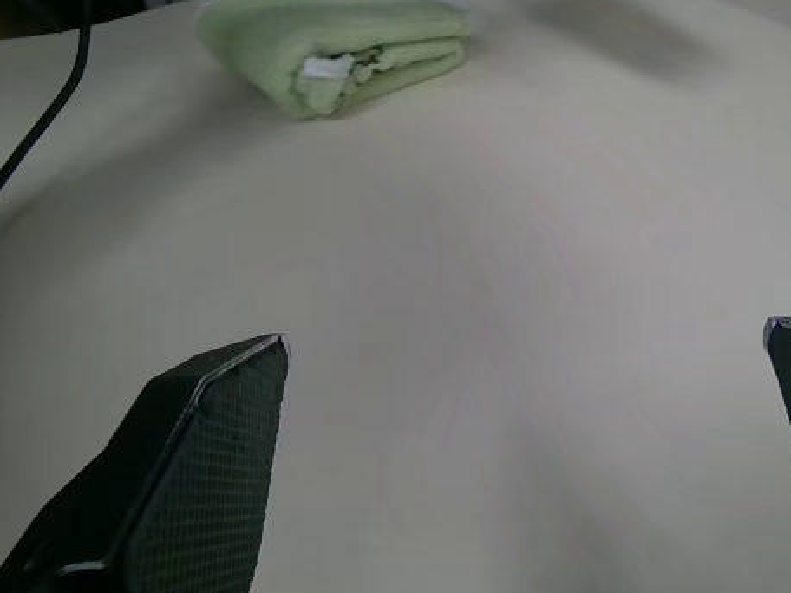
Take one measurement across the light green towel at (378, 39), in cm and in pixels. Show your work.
Physical size ~ 16.3 cm
Edge pixels: (219, 59), (469, 29)
Size in pixels = sqrt((469 - 219)**2 + (59 - 29)**2) = 252 px
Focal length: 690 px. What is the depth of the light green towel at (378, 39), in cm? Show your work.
Depth = focal length * physical size / size in pixels = 690 * 16.3 / 252 = 44.6 cm
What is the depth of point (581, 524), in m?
0.204
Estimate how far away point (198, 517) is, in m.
0.068
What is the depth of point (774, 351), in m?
0.100
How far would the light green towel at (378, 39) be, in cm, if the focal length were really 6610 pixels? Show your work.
Depth = focal length * physical size / size in pixels = 6610 * 16.3 / 252 = 427.6 cm
